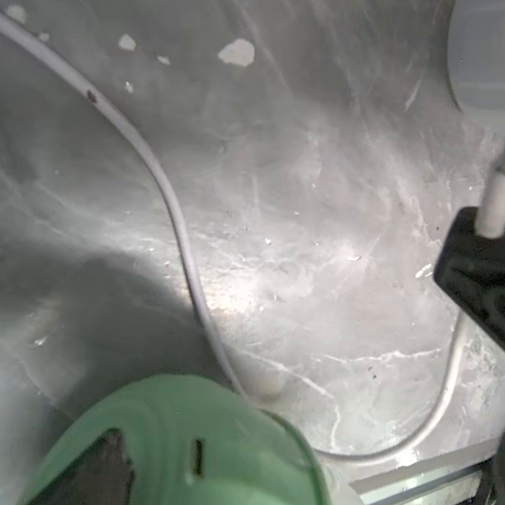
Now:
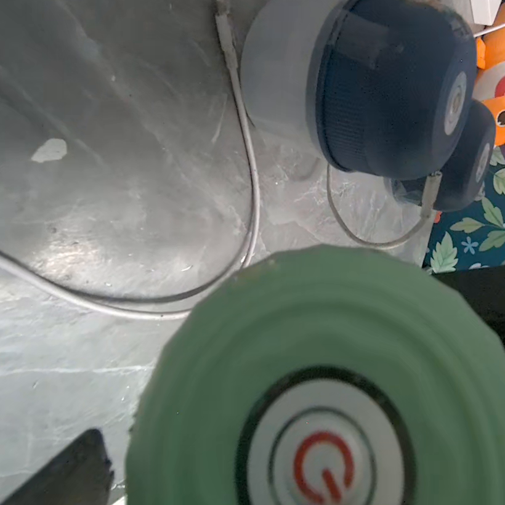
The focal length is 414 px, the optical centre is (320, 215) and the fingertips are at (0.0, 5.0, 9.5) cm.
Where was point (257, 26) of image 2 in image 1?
out of view
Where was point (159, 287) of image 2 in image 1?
[320, 270]
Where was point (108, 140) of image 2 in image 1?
[297, 63]
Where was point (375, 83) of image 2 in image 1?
out of view
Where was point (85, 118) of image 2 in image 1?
[278, 28]
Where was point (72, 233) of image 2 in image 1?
[242, 161]
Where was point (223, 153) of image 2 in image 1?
[415, 125]
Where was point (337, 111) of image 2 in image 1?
out of view
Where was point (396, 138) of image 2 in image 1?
out of view
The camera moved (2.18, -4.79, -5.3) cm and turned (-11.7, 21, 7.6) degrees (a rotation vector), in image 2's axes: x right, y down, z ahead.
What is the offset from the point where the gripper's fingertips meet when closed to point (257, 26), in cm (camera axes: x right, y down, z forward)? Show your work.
Match in image 1: out of view, so can't triangulate
Estimated depth ≈ 22.3 cm
Right of the camera ≈ -3.4 cm
Down from the camera ≈ -9.6 cm
From the fingertips = (right, down, depth) - fingertips = (-3.4, -9.6, 22.3) - (0.0, 5.0, 9.5) = (-3.4, -14.6, 12.8) cm
Between the fingers? no
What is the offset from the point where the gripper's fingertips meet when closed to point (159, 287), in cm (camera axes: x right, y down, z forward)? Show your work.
Match in image 1: (320, 270)
Lens distortion: small
Corrected for the turn = (320, 270) rotated by (11.7, -21, -7.6) degrees = (164, 195)
Parallax in y = 195 - 287 = -92 px
Pixels from centre = 195 - 215 = -20 px
Depth = (focal length × move down - pixels from centre × move ahead) / parallax = (414 × (-4.79) - (-20) × (-5.3)) / (-92) = (-1983.06 - 106) / (-92) = -2089.06 / (-92) = 22.7 cm
Right of the camera ≈ -8.8 cm
Down from the camera ≈ 3.7 cm
From the fingertips = (right, down, depth) - fingertips = (-8.8, 3.7, 22.7) - (0.0, 5.0, 9.5) = (-8.8, -1.3, 13.2) cm
Between the fingers? no
